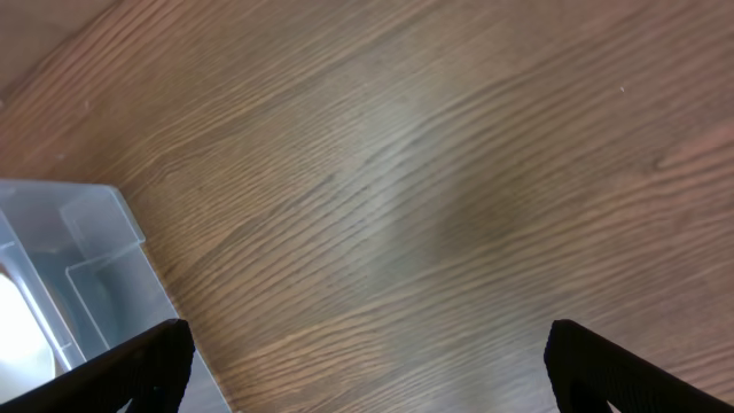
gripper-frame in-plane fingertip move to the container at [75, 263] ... left by 276 mm and down by 125 mm
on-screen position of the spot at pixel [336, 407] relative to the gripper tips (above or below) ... below
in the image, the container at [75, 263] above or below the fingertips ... above
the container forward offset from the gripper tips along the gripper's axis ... 222 mm
